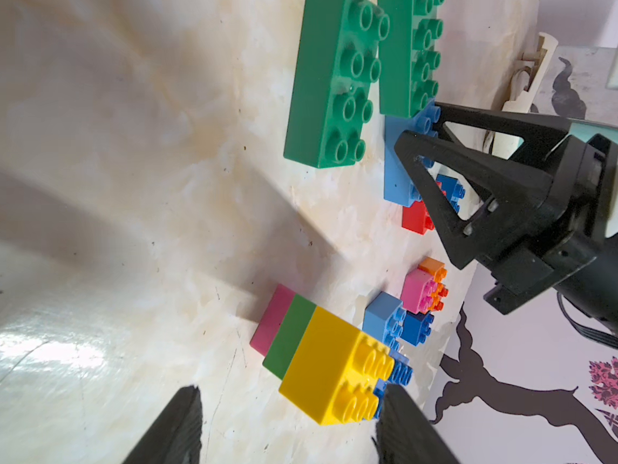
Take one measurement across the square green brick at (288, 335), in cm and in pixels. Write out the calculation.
Actual span ≈ 3.0 cm
Opposite edges: (272, 372), (306, 299)
Span in pixels = √((306 − 272)² + (372 − 299)²) = 81 px
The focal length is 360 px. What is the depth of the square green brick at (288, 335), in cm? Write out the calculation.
Distance from the camera = focal length × actual span ÷ span in pixels = 360 × 3.0 ÷ 81 = 13.3 cm
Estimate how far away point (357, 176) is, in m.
0.21
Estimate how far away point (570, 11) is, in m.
0.55
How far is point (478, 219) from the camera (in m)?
0.20
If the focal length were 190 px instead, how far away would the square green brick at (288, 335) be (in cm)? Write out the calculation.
Distance from the camera = focal length × actual span ÷ span in pixels = 190 × 3.0 ÷ 81 = 7.0 cm
